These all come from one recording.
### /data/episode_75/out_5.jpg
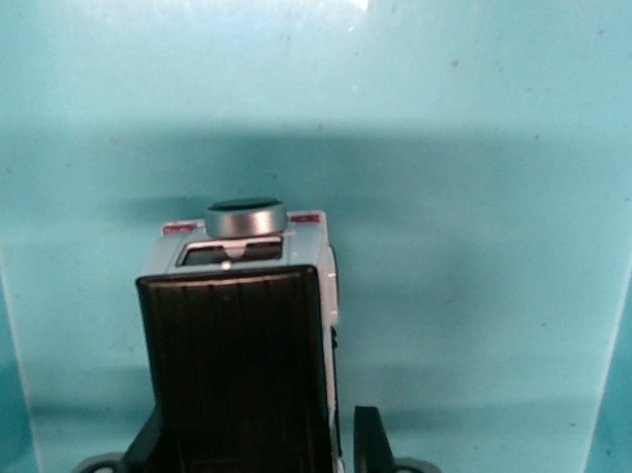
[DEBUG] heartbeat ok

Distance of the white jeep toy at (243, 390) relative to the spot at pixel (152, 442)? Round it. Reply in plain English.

Going straight from the spot at pixel (152, 442) to the white jeep toy at (243, 390) covers 3 cm.

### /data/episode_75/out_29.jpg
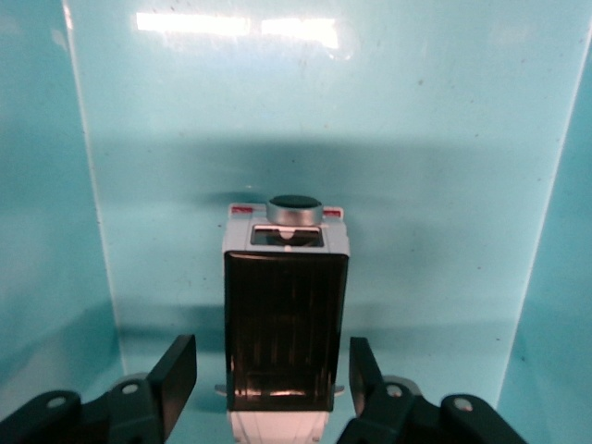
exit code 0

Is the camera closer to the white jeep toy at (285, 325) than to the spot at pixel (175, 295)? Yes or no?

Yes

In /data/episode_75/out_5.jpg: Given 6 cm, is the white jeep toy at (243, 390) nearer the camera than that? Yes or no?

No

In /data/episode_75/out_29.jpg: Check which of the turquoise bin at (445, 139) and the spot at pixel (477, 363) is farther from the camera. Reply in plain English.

Of the turquoise bin at (445, 139) and the spot at pixel (477, 363), the one sitting further away is the spot at pixel (477, 363).

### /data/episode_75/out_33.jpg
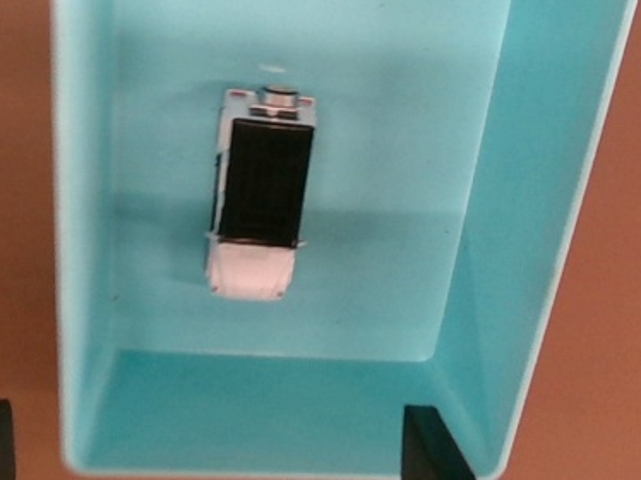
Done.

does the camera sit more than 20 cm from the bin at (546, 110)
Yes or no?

Yes

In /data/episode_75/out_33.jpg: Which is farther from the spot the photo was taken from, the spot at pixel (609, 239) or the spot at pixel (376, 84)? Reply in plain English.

Comparing the spot at pixel (376, 84) and the spot at pixel (609, 239), the more distant object is the spot at pixel (609, 239).

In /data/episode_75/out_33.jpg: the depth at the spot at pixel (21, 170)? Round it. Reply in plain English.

The distance between the lens and the spot at pixel (21, 170) is 37 cm.

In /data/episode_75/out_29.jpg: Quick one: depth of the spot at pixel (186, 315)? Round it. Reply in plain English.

The spot at pixel (186, 315) has a depth from the camera of 18 cm.

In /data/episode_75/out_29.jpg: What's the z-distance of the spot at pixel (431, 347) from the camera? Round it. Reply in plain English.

The distance from the camera to the spot at pixel (431, 347) is 20 cm.

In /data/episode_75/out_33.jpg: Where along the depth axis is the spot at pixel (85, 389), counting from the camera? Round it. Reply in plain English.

Seen from the camera, the spot at pixel (85, 389) lies at a depth of 36 cm.

